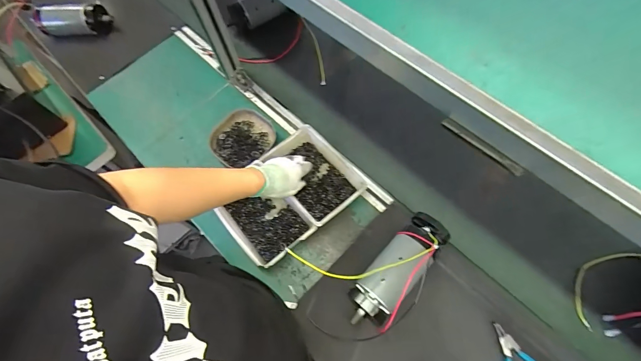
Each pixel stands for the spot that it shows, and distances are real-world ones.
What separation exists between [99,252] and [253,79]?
2.482 feet

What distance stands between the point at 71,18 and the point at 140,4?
0.221m

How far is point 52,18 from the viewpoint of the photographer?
0.942 metres

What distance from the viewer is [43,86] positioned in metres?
0.881

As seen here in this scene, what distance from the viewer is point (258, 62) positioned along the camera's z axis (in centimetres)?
90.1

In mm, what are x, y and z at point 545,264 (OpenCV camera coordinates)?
(447, 166, 646)

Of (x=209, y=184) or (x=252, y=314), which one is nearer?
(x=252, y=314)

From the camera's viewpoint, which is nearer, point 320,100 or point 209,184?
point 209,184

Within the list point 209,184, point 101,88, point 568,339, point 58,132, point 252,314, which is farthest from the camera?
point 101,88

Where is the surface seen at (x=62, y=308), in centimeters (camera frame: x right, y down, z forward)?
(-14.5, 7.2, 18.3)

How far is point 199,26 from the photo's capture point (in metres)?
1.017

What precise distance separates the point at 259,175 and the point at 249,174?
0.020m

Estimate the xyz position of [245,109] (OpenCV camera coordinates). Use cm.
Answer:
(-18.8, -18.0, 81.8)

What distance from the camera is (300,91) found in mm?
883

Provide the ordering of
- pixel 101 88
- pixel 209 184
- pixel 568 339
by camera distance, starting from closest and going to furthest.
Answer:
pixel 209 184
pixel 568 339
pixel 101 88

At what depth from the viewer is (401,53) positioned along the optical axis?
373mm

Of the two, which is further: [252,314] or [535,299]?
[535,299]

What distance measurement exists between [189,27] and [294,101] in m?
0.462

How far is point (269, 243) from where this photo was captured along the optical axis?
2.265ft

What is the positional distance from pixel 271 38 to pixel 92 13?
533mm

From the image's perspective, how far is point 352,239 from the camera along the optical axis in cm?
68.4

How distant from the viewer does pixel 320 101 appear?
0.871 metres

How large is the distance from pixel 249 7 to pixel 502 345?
39.14 inches
